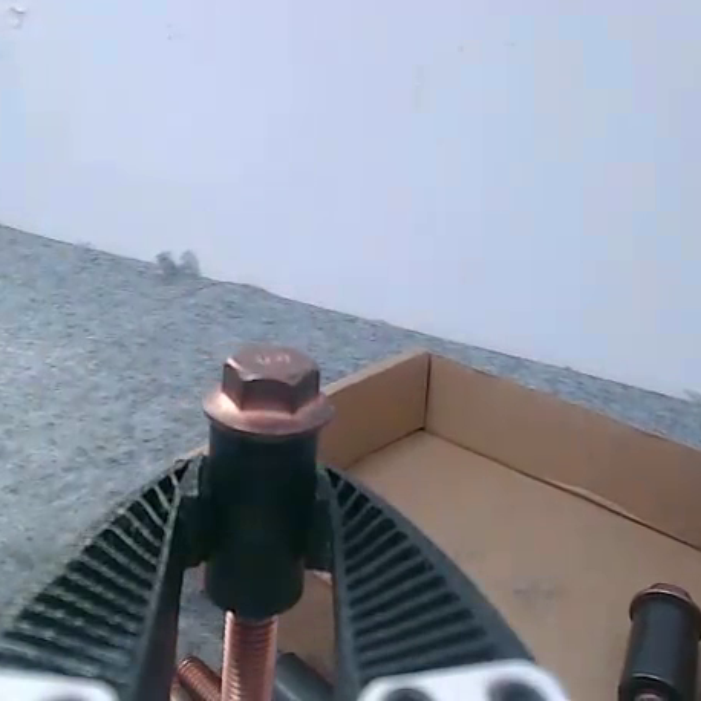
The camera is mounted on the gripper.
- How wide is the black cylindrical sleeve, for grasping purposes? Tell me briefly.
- Something like 1.6 cm.
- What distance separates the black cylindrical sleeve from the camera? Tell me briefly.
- The depth is 11.3 cm.
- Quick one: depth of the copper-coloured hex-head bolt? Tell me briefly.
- The copper-coloured hex-head bolt sits about 10.7 cm away.
